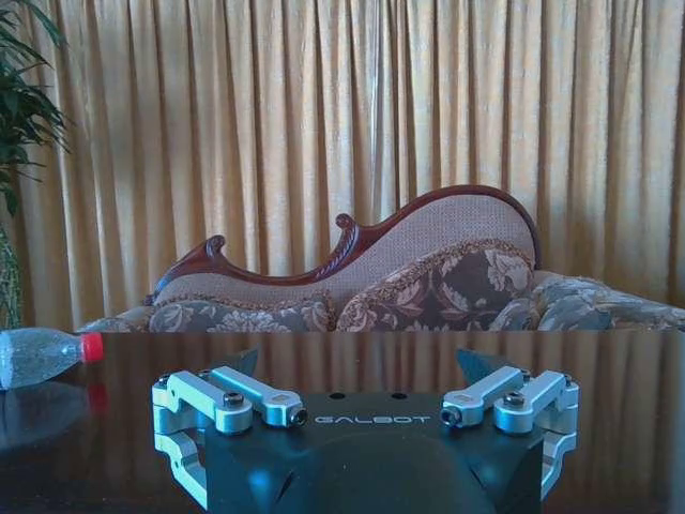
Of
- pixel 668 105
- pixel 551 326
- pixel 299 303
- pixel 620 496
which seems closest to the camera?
pixel 620 496

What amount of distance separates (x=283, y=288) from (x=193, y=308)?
36.9 centimetres

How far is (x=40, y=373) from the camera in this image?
43.6 centimetres

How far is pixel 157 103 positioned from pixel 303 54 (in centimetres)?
83.8

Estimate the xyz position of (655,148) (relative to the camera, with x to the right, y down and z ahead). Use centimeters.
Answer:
(165.2, -57.9, 216.1)

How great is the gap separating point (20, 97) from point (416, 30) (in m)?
1.862

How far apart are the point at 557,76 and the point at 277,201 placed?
1.605 m

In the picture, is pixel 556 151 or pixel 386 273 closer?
pixel 386 273

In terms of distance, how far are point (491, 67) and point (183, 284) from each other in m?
1.882

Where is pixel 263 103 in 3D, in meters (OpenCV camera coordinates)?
(-0.399, -0.840, 2.247)

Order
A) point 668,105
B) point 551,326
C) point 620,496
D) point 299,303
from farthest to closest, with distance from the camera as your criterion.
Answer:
1. point 668,105
2. point 299,303
3. point 551,326
4. point 620,496

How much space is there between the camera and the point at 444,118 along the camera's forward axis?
2.235 metres

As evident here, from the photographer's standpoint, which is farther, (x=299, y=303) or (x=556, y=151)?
(x=556, y=151)

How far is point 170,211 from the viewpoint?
2361 mm

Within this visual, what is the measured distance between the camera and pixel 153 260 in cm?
240.6

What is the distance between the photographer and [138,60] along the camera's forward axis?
2.254m

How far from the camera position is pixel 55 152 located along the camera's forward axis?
2.313 m

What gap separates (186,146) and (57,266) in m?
1.034

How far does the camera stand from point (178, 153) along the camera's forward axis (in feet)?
7.577

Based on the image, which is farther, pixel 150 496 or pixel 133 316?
pixel 133 316

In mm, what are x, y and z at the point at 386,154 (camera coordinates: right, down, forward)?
(260, -557, 2228)

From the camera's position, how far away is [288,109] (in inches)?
88.16

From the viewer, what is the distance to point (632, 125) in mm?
2171
